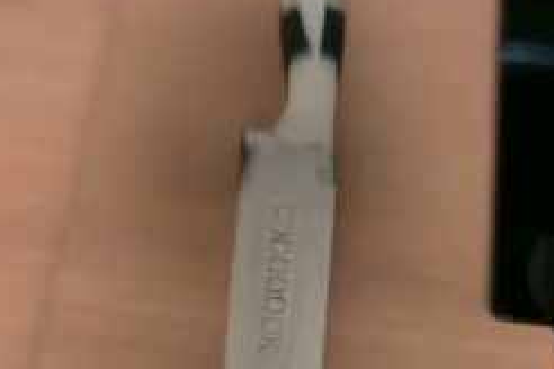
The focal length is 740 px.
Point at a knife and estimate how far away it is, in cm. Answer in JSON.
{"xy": [280, 295], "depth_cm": 31.0}
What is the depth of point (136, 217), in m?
0.34
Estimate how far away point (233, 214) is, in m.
0.34
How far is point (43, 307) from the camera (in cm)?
33.4
